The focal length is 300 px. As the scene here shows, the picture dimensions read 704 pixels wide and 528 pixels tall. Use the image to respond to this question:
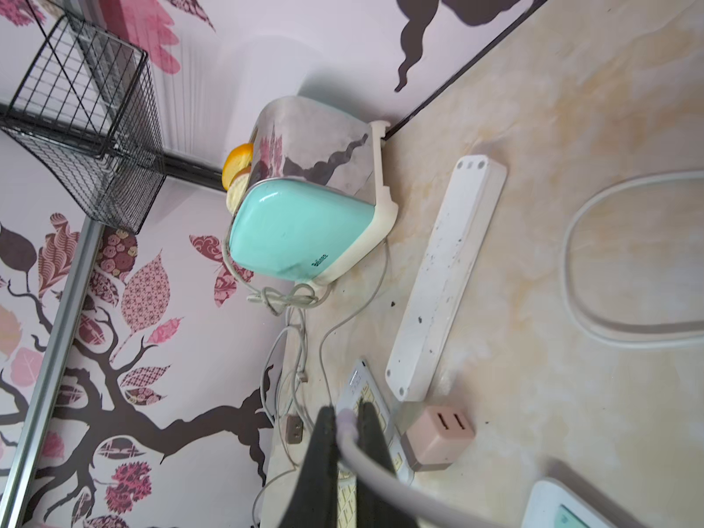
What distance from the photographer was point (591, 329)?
193 mm

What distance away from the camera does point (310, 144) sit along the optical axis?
0.370 m

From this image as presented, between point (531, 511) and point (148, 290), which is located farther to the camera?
point (148, 290)

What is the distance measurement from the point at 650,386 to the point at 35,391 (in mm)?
839

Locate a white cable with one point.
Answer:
(379, 479)

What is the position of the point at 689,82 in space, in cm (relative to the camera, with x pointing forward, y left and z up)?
(17.3, -19.2, 9.7)

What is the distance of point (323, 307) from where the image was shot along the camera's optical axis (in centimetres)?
56.7

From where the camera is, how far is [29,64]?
442 millimetres

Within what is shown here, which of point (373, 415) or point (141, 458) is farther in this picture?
point (141, 458)

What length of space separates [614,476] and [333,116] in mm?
414

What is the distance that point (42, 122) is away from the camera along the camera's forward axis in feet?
1.808

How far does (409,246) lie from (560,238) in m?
0.172

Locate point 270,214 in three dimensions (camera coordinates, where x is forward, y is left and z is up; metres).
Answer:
(0.367, 0.103, 0.059)

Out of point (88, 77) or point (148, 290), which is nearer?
point (88, 77)

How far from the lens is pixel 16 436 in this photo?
1.728ft

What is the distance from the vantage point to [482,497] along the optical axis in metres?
0.234

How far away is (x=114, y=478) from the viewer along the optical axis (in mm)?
592

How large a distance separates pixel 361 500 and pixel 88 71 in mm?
590
